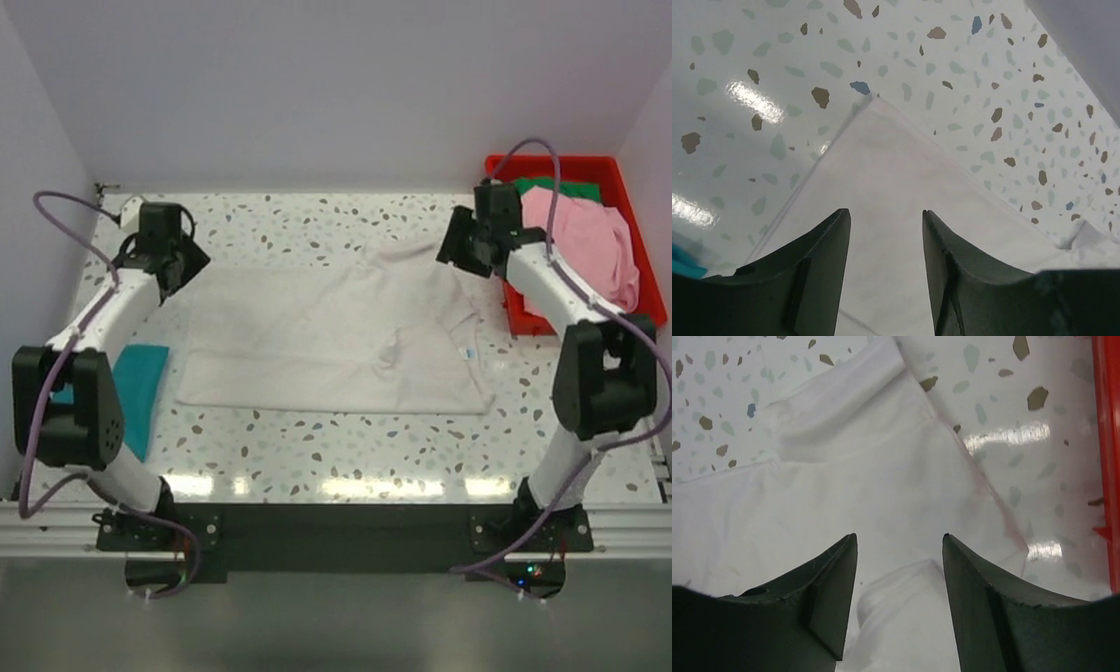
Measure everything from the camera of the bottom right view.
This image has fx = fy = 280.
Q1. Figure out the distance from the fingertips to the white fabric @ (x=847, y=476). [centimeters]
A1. 15.0 cm

